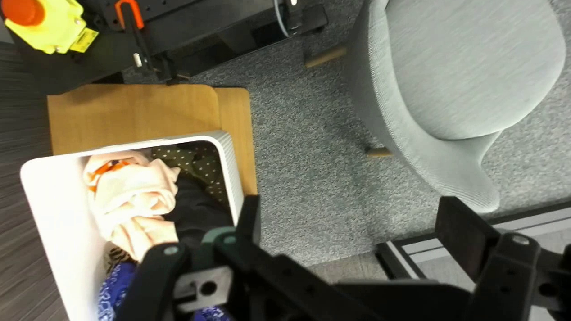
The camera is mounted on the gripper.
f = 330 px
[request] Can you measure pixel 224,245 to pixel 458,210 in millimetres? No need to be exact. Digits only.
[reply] 100
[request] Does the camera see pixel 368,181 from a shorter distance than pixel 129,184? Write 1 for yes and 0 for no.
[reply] 0
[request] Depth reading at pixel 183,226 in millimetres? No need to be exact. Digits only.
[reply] 565
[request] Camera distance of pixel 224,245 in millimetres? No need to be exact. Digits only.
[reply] 111
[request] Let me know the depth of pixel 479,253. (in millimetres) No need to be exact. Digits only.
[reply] 126
